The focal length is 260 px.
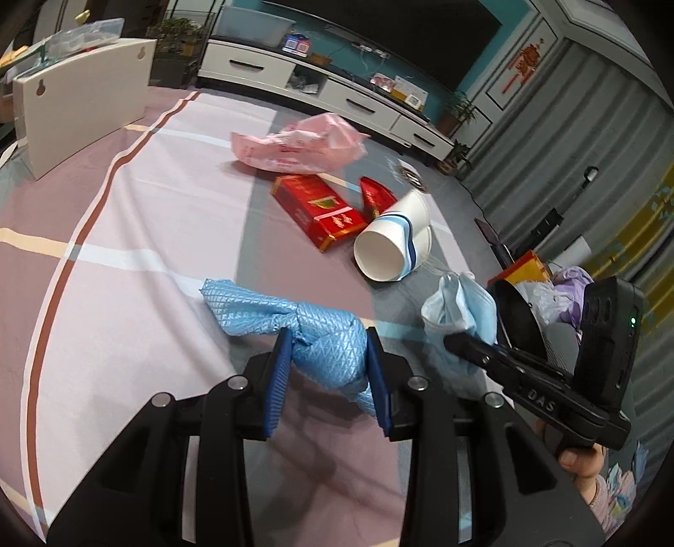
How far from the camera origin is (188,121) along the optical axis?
0.280m

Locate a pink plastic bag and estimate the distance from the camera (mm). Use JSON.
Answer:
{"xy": [299, 145], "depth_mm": 238}

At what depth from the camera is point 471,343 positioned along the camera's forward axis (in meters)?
0.163

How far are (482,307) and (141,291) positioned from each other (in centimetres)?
25.0

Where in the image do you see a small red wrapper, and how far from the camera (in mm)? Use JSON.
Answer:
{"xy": [375, 195], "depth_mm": 286}

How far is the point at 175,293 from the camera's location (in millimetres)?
150

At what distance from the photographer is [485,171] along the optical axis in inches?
85.12

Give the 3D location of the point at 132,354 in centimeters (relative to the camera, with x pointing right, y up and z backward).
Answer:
(-12.1, -5.3, -12.2)

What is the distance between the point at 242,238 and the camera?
0.700 feet

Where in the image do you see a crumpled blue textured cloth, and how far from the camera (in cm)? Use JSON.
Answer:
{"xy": [320, 332], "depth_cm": 11.3}

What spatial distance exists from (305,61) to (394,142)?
0.974 meters

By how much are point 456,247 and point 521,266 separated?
108.3 cm

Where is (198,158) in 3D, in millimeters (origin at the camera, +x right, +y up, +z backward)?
(-144, 125, -246)

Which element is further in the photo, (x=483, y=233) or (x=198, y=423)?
(x=483, y=233)

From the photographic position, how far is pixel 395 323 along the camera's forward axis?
0.774 ft

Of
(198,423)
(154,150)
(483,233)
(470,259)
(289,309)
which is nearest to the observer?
(198,423)

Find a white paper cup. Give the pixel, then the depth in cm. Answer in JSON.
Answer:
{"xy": [396, 239], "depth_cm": 22.5}

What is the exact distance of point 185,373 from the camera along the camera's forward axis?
133mm

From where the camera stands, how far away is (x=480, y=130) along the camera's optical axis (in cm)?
199.6

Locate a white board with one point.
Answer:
(84, 96)

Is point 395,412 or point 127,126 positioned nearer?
point 395,412

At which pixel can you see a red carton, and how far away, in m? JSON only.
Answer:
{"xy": [320, 210], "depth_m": 0.247}

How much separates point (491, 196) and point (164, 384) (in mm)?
2748
